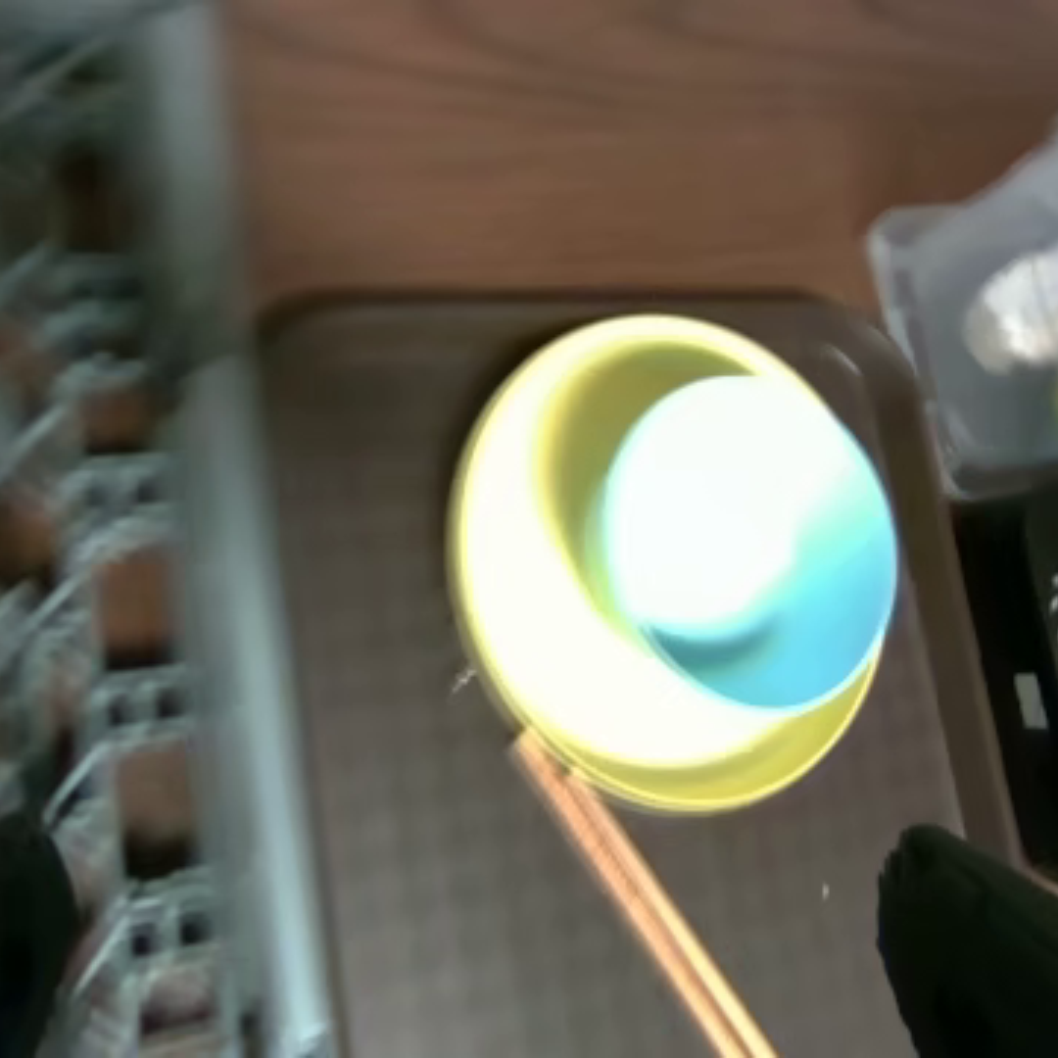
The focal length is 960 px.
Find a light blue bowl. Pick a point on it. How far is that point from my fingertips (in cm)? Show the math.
Where the fingertips would meet: at (464, 868), depth ≈ 9.5 cm
Light blue bowl: at (745, 518), depth ≈ 39.3 cm
Forward = object depth − fingertip depth = 39.3 − 9.5 = 29.8 cm
Right of the fingertips ≈ 11.2 cm
Down from the fingertips ≈ -3.9 cm
Distance = √(forward² + right² + down²) = √(29.8² + 11.2² + (-3.9)²) = 32.1 cm
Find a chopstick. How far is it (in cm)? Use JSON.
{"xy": [580, 812], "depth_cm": 34.5}
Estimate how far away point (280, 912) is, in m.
0.214
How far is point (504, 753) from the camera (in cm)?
34.0
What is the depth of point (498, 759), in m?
0.339
